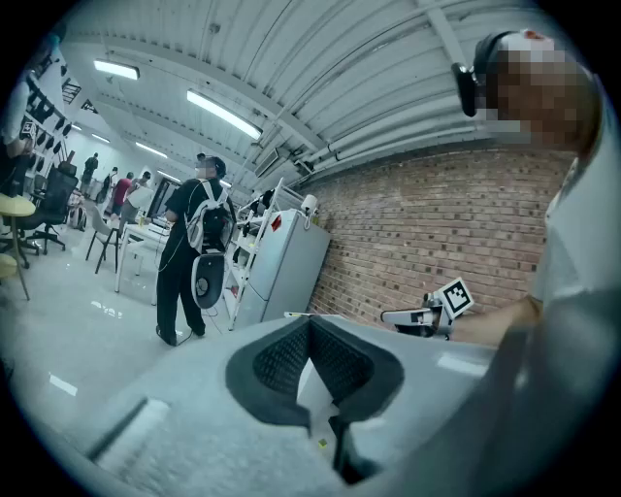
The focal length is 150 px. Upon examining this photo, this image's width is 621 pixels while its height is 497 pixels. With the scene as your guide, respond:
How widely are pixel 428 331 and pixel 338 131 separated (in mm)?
2243

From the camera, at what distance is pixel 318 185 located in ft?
7.418

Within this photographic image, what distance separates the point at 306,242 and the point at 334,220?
1.814ft

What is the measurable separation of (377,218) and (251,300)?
145.6cm

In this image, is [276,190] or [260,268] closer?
[260,268]

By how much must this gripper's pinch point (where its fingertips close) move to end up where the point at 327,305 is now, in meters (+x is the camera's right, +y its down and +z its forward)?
(0.146, 0.525, 1.281)

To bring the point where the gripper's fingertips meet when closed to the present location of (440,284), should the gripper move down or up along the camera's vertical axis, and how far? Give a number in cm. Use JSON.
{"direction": "down", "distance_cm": 19.3}

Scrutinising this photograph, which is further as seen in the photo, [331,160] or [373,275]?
[331,160]

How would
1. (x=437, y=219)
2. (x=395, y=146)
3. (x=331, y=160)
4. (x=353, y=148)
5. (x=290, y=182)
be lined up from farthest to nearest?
1. (x=290, y=182)
2. (x=331, y=160)
3. (x=353, y=148)
4. (x=395, y=146)
5. (x=437, y=219)

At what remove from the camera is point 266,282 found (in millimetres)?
1239

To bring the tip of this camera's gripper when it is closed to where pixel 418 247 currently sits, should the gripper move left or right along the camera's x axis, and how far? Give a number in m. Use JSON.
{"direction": "right", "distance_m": 0.785}

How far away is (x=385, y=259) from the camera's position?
1118 mm

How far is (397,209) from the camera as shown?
1.163m

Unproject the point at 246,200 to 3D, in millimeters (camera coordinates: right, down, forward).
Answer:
(-2214, -1597, 4621)

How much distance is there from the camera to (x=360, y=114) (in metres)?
1.282

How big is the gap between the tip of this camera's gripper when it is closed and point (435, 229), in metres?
1.196

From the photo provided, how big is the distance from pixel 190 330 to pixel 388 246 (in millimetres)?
2103

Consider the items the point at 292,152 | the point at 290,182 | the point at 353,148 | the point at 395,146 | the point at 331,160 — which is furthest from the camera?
the point at 290,182

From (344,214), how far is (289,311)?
120.1 centimetres

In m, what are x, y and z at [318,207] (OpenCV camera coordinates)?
(0.097, -0.574, 2.052)

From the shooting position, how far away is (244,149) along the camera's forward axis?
2610 mm

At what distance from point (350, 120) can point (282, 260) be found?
71.62 inches

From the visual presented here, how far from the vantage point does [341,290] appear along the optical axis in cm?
133.8

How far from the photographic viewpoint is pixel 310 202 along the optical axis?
5.392 ft

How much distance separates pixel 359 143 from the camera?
1.493 meters

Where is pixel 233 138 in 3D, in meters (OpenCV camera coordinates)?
(-1.551, -2.155, 2.289)

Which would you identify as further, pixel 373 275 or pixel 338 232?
pixel 338 232
